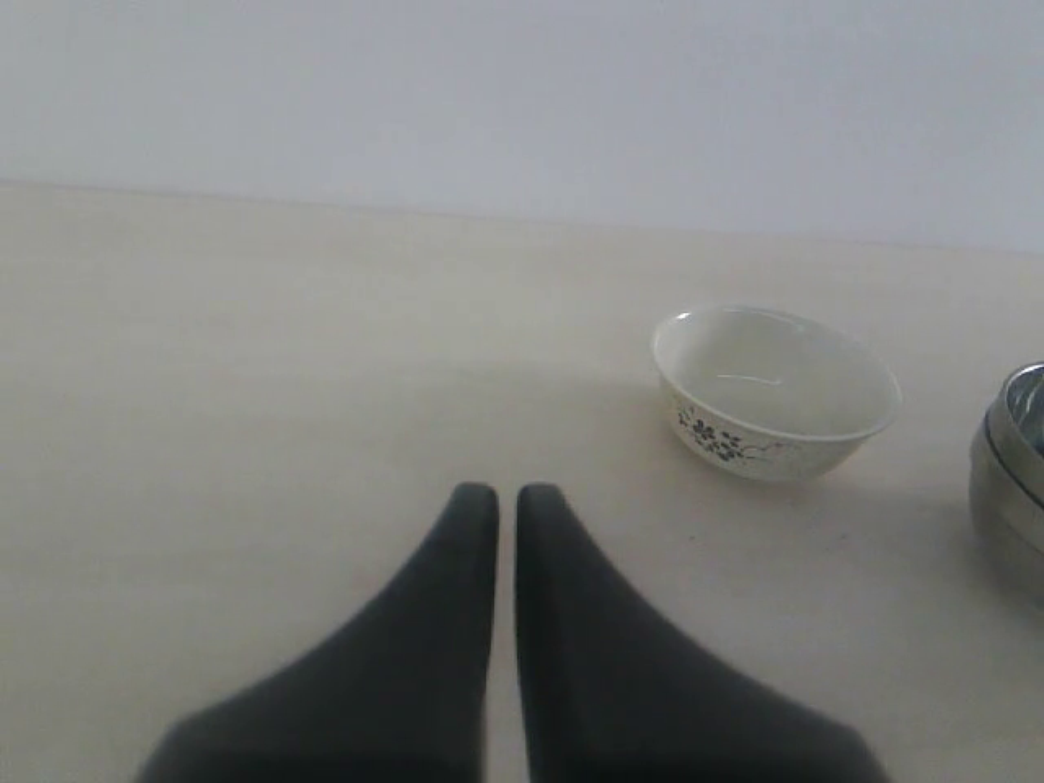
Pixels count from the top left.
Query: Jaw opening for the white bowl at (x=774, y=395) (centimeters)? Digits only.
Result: 11.2
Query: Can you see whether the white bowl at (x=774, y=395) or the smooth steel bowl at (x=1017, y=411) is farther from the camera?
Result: white bowl
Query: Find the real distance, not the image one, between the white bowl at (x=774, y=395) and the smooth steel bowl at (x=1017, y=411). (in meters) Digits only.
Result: 0.131
